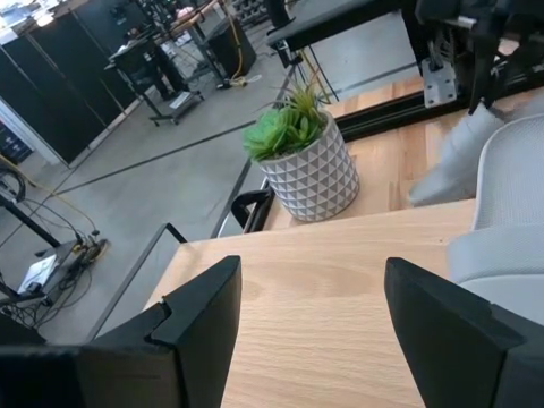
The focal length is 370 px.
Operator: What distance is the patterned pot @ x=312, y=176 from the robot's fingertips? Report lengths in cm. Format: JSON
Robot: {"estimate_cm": 40.9}
